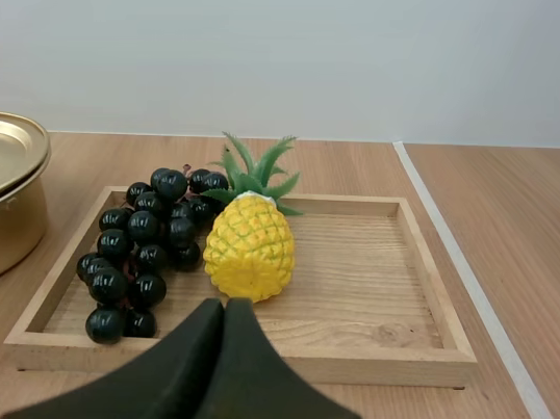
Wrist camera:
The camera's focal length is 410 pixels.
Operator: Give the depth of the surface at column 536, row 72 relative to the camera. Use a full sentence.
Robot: From where the picture was taken, the surface at column 536, row 72 is about 0.437 meters away.
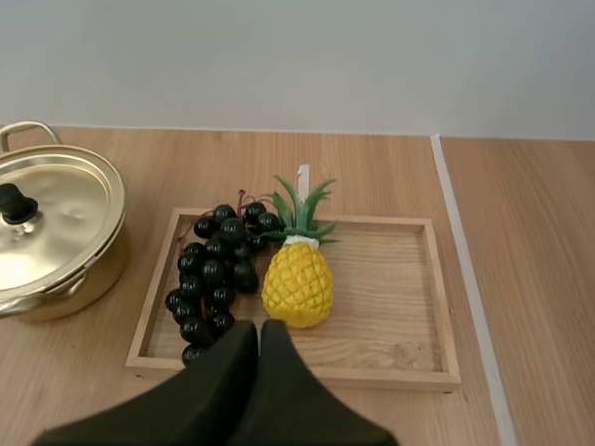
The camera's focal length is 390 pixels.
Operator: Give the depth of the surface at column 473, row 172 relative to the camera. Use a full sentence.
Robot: From where the picture was taken, the surface at column 473, row 172 is about 0.454 meters away.
